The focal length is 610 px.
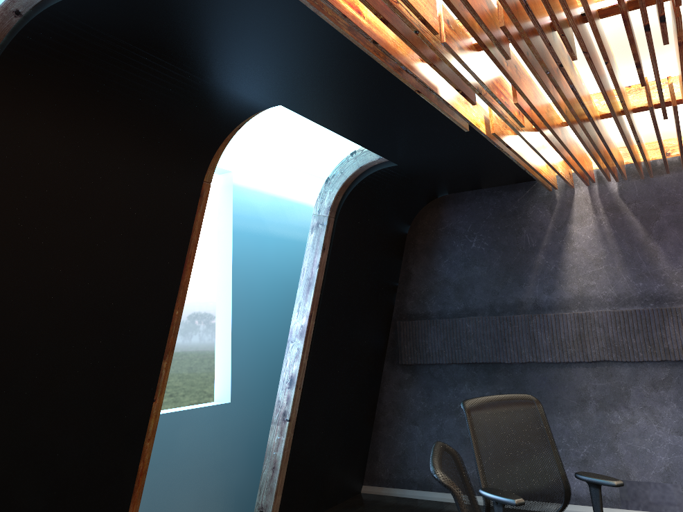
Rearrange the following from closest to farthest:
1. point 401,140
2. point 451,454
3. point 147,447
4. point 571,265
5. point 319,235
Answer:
point 451,454 < point 147,447 < point 401,140 < point 319,235 < point 571,265

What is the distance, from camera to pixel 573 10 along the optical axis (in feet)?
8.61

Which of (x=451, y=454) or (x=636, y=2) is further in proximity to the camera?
(x=636, y=2)

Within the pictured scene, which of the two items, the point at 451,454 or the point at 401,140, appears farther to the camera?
the point at 401,140

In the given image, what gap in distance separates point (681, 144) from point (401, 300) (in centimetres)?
327

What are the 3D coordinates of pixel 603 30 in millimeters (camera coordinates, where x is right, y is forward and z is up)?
(1359, 3010, 1159)

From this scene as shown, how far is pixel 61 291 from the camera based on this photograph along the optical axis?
3.32m

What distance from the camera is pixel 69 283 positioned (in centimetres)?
335

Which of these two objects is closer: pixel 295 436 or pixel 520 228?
pixel 295 436

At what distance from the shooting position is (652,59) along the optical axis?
3031mm

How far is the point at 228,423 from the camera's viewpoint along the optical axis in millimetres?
5895

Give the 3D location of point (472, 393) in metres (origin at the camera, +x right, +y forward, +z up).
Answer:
(1.31, 6.38, -1.36)

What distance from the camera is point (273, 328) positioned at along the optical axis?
6.61m

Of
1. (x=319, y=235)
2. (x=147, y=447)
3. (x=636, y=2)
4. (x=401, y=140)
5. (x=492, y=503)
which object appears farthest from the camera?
(x=319, y=235)

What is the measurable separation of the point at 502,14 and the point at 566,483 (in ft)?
8.64

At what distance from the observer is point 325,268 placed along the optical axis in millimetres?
5575

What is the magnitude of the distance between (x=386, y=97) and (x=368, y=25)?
105 centimetres

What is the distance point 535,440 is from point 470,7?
99.1 inches

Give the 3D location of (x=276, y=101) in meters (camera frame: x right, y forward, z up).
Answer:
(-0.41, 3.71, 0.96)

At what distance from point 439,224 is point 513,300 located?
112cm

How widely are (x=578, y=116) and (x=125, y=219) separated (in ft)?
9.51

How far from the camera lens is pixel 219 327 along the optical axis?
6.09 m

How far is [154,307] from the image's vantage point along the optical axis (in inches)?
153
